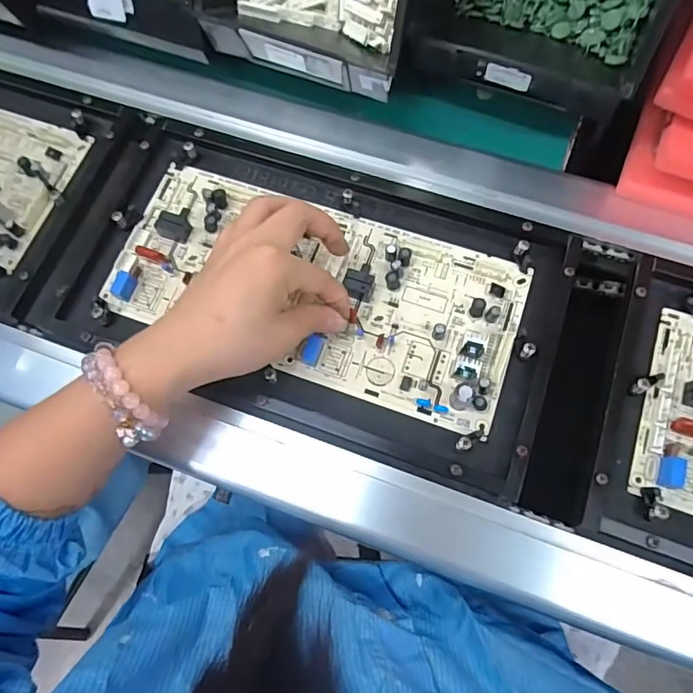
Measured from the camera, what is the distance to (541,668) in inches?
10.22

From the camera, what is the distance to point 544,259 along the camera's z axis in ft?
1.193

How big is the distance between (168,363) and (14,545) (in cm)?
11.5

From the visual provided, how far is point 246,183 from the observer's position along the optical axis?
39.5 cm

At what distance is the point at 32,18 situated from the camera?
407 millimetres

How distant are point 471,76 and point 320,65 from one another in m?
0.107

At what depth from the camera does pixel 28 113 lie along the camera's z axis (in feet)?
1.371

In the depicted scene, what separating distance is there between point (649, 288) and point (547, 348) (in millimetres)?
85

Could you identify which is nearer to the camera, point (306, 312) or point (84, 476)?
point (84, 476)

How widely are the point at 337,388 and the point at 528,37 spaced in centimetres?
30.3

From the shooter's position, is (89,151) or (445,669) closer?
(445,669)

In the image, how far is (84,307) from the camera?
1.184 feet

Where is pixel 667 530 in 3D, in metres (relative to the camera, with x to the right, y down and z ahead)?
(0.191, 0.109, 0.300)

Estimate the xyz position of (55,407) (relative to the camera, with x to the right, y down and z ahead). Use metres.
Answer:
(-0.151, 0.032, 0.261)

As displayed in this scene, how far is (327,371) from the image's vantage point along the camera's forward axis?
1.130 feet

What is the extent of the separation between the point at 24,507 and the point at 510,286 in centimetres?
32.0

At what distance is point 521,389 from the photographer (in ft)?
1.091

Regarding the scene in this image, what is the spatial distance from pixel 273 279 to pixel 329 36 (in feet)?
0.759

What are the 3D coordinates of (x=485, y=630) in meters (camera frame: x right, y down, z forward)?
(0.078, 0.159, 0.282)

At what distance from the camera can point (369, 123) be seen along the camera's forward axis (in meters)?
0.409

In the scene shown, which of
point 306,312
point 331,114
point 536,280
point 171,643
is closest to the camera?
point 171,643

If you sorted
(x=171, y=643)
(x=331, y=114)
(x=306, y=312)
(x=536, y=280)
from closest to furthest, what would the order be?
(x=171, y=643) → (x=306, y=312) → (x=536, y=280) → (x=331, y=114)
